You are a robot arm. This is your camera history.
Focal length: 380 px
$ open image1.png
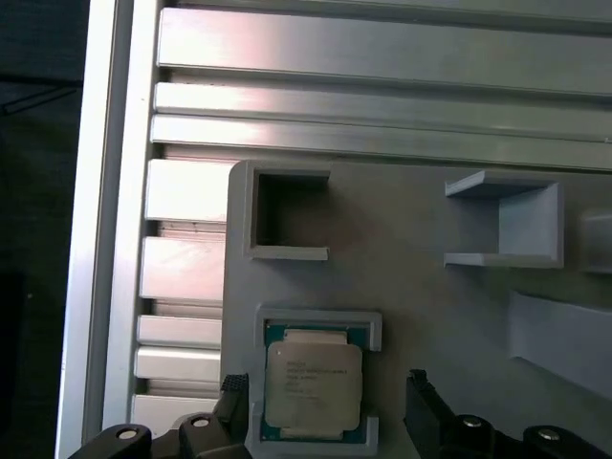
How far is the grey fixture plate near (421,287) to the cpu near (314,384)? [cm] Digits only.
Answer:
6.9
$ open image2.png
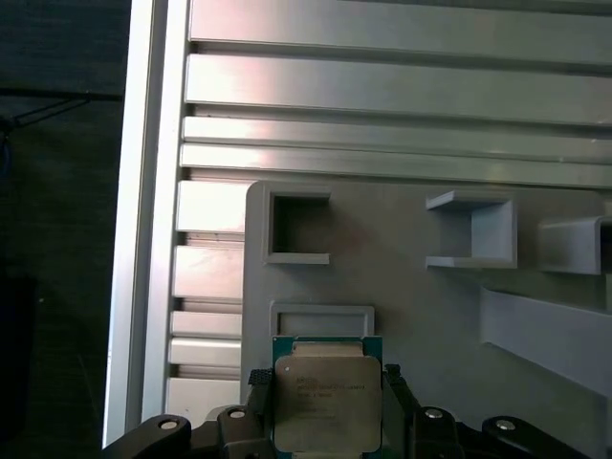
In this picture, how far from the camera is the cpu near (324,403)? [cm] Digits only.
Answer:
14.9
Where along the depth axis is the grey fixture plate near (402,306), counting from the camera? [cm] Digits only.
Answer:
22.4
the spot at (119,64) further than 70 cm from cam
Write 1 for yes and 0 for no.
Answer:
1
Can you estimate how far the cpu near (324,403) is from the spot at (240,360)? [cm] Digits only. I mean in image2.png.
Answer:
9.2
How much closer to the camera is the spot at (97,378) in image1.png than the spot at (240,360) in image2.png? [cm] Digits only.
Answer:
3.6
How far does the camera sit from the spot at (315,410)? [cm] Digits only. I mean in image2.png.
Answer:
14.9
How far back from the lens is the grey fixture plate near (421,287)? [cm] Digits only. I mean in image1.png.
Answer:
18.6
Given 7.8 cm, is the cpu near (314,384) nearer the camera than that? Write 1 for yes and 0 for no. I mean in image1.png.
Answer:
0
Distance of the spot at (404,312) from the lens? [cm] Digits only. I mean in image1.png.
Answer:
18.6
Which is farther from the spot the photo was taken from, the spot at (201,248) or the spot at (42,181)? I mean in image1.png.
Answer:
spot at (42,181)
